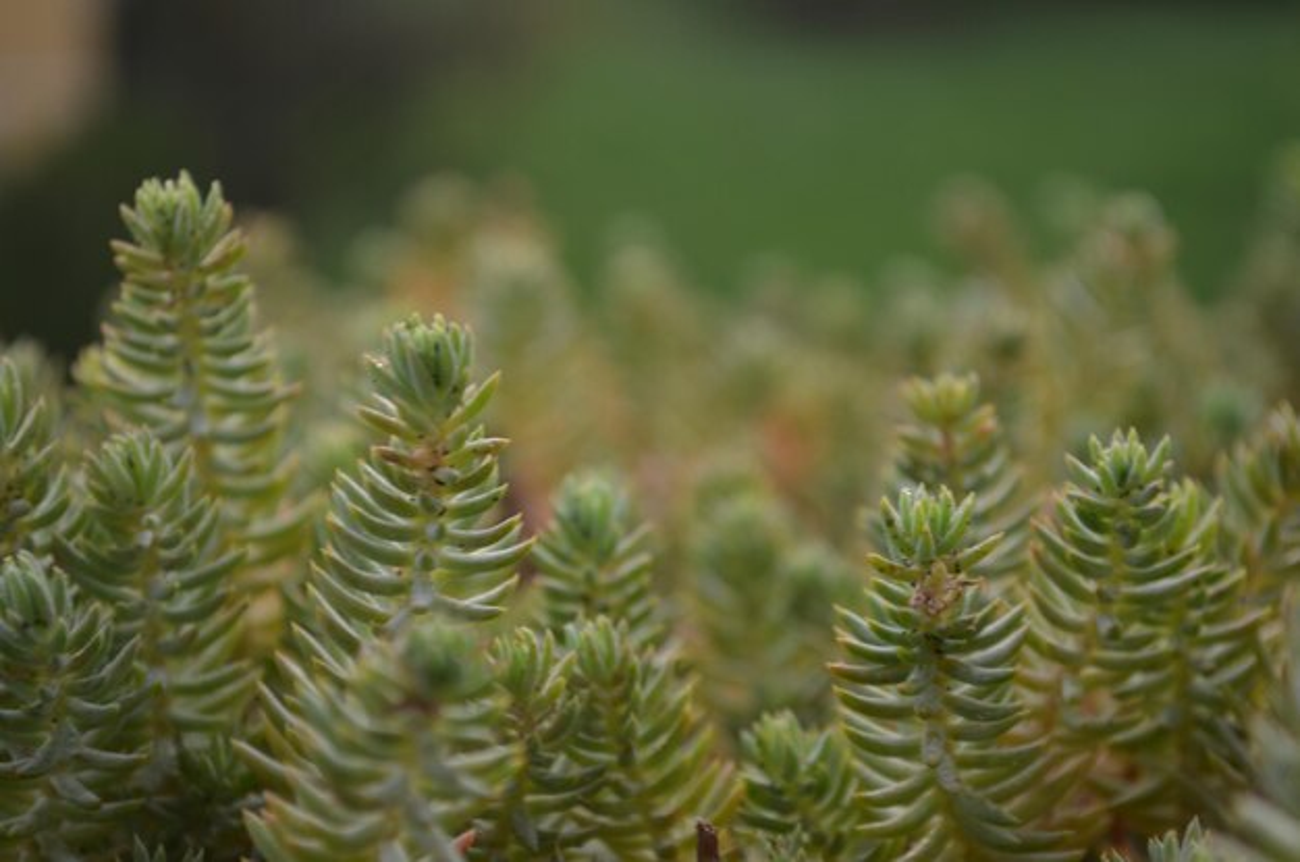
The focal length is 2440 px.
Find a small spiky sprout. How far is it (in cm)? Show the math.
Position in the image: (198, 356)
Edge pixels: (144, 185), (260, 559)
Span in pixels = √((260 - 144)² + (559 - 185)²) = 392 px
Physical span ≈ 4.3 cm
Depth = focal length · physical span / span in pixels = 2440 · 4.3 / 392 = 26.8 cm
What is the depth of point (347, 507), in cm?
23.4
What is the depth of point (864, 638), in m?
0.236
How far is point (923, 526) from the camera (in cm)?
23.3
